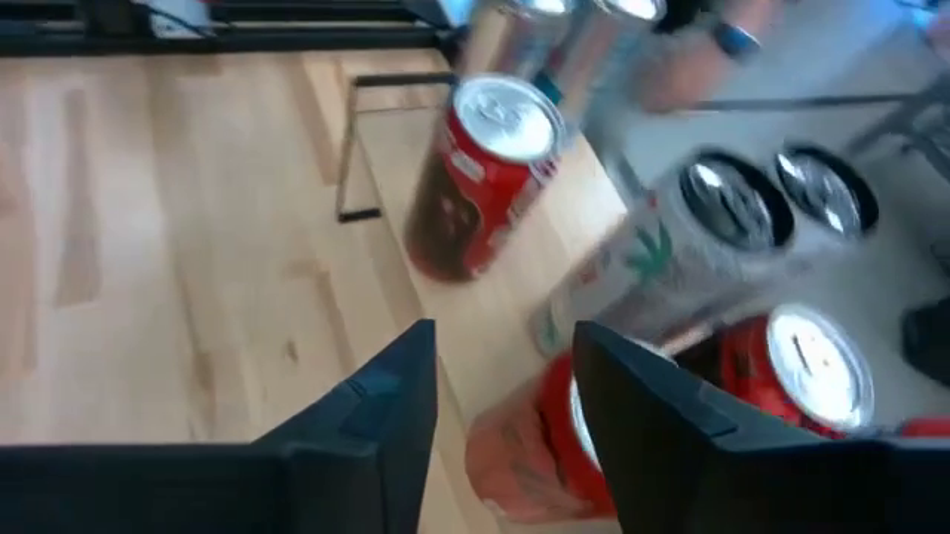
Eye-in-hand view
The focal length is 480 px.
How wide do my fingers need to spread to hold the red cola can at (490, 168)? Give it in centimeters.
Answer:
6 centimeters
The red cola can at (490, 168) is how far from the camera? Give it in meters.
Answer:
0.22 meters
